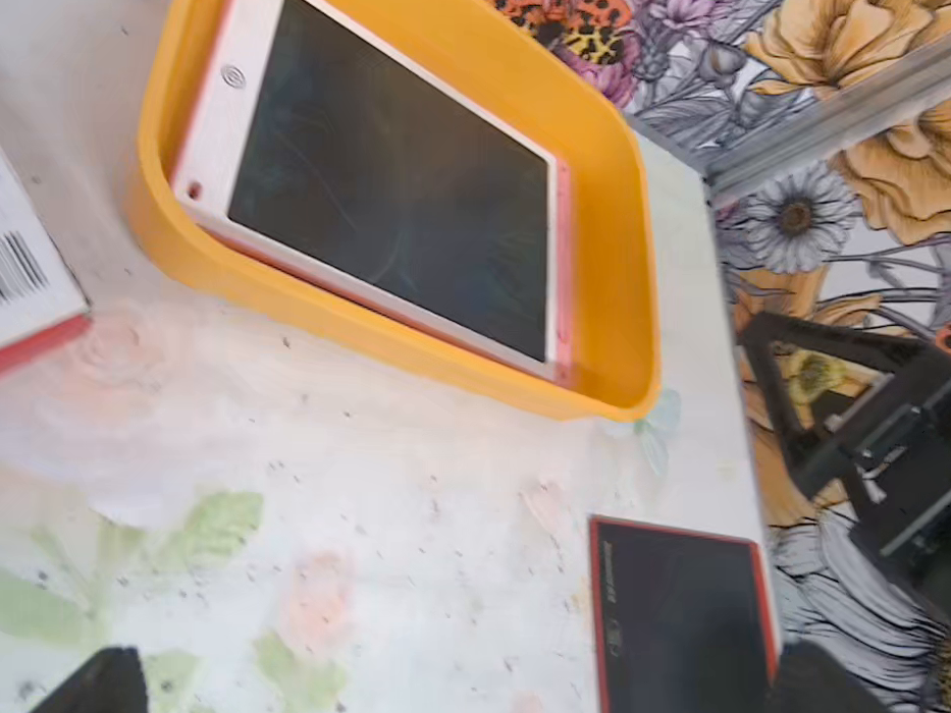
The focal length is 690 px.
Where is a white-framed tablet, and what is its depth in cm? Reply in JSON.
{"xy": [348, 170], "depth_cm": 41.5}
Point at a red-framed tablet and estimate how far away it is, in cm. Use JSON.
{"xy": [687, 649], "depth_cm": 50.9}
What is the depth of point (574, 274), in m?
0.528
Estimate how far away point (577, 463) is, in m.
0.495
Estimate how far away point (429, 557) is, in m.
0.391
